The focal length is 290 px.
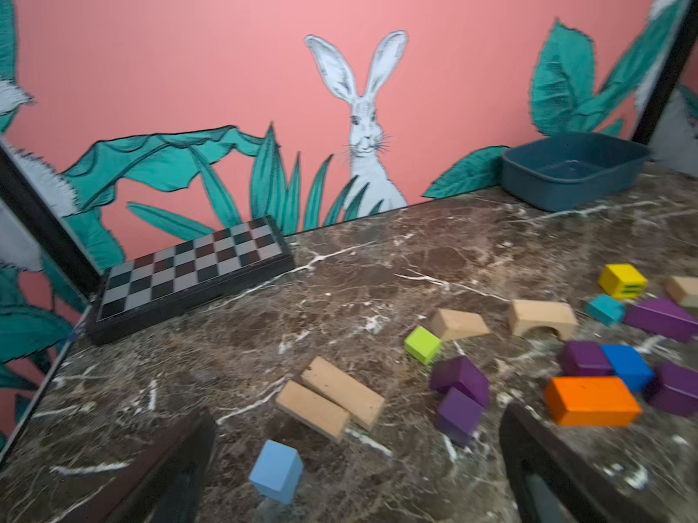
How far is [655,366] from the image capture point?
0.963 feet

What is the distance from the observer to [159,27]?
0.390 m

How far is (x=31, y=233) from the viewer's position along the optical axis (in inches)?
17.64

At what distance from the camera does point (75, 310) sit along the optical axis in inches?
19.31

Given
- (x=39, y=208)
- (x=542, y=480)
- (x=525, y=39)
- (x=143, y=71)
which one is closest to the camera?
(x=542, y=480)

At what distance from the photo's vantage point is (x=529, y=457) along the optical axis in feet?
0.263

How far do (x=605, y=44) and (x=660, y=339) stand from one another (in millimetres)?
529

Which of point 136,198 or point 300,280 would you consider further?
point 136,198

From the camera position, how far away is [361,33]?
1.467 feet

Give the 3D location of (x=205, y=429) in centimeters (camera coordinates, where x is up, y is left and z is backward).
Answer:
(-4.8, 4.4, -9.3)

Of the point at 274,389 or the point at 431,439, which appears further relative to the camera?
the point at 274,389

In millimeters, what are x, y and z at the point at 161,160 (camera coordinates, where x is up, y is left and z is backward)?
(153, 302, -477)

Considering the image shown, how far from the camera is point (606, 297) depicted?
1.141ft

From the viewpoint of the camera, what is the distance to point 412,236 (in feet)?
1.695

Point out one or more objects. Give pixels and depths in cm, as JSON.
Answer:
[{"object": "light blue cube", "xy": [276, 471], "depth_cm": 23.9}, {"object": "lime cube", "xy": [423, 345], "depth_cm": 32.9}]

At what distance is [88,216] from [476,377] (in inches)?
24.38

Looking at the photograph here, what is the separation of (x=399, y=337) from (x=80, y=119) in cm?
52.9

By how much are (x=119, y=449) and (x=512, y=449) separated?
1.211 ft
